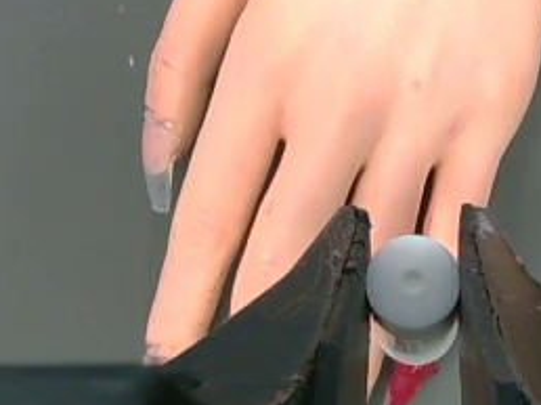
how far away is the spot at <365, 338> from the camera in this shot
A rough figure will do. The spot at <365, 338> sits about 126 millimetres away.
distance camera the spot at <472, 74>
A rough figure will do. Approximately 177 millimetres.
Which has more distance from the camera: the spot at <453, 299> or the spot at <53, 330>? I think the spot at <53, 330>.
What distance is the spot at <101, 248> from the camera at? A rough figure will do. 232 millimetres or so.
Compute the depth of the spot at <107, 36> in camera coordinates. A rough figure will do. Looks like 236 millimetres.
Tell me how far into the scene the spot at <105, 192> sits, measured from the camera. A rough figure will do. Its depth is about 233 millimetres.
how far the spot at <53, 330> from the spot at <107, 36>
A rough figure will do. Best guess: 81 millimetres.
